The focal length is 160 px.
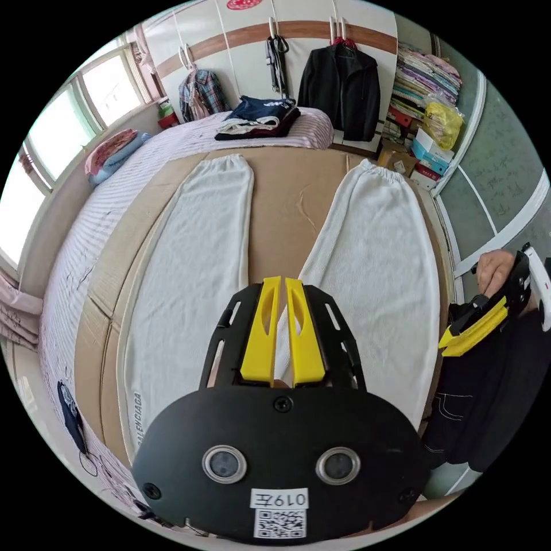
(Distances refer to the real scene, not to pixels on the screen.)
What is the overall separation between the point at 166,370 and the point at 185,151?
1.07 m

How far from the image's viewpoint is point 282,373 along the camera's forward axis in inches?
10.31

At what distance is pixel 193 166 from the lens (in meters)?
0.54

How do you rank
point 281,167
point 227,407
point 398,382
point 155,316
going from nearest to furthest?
1. point 227,407
2. point 398,382
3. point 155,316
4. point 281,167

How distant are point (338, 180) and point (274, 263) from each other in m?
0.33

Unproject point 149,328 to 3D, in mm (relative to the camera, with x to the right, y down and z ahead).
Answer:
(-306, 117, 305)

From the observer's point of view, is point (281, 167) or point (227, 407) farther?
point (281, 167)

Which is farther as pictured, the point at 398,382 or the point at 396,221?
the point at 396,221

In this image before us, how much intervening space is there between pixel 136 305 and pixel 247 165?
0.54 m

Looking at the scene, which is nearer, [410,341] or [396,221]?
[410,341]

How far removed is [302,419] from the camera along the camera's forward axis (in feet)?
0.14

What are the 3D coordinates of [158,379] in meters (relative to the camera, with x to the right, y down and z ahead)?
(-0.266, 0.224, 0.261)

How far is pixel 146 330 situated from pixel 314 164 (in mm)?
686

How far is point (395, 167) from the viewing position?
1307 millimetres

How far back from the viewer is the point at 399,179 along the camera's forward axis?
39.1 centimetres

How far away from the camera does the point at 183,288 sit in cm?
33.2

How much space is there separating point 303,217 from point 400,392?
0.44 meters

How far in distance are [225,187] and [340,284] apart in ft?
1.41

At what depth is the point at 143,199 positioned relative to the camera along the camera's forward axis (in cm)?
51.2

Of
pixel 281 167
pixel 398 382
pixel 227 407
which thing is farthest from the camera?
pixel 281 167

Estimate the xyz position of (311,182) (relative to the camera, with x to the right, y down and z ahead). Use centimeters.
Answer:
(10.1, -28.4, 41.6)

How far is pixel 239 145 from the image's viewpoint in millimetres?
593

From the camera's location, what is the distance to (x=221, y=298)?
31.5 centimetres
